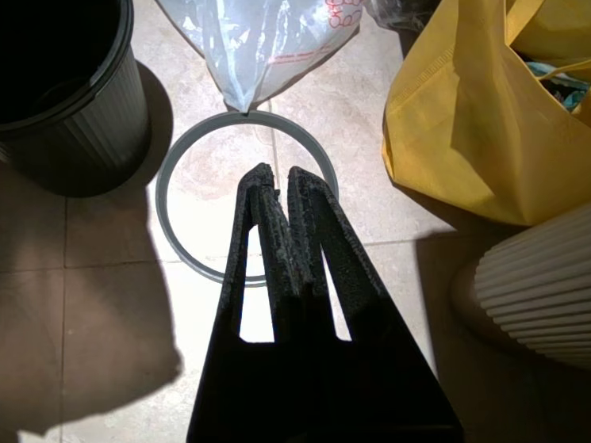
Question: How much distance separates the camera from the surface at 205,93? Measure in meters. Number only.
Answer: 0.751

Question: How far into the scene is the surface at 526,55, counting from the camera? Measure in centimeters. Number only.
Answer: 60.3

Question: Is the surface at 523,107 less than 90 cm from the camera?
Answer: yes

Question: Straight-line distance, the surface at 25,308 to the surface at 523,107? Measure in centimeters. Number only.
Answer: 61.9

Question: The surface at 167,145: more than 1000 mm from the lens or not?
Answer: no

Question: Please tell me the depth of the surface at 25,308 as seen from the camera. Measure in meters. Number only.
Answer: 0.644

